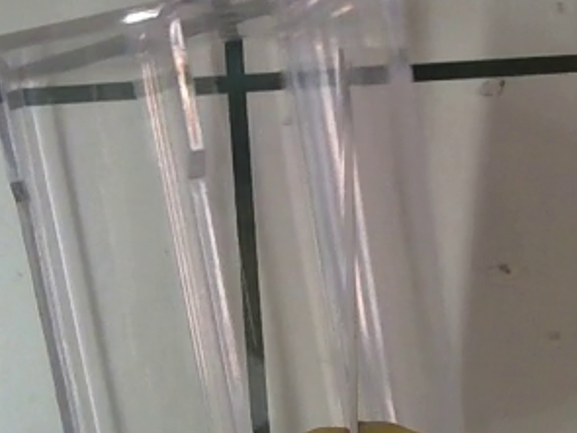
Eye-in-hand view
1. How much distance separates the camera from the spot at pixel (337, 189) (millimetres)? Digits only.
167
2. How much distance separates the camera from the spot at pixel (292, 416) (millimetres)? Digits only.
178
3. How much distance separates the camera from the spot at pixel (96, 147) (millimetres)? Digits only.
174
4. How much distance separates the camera from the spot at pixel (159, 432) (millimetres)? Digits only.
181
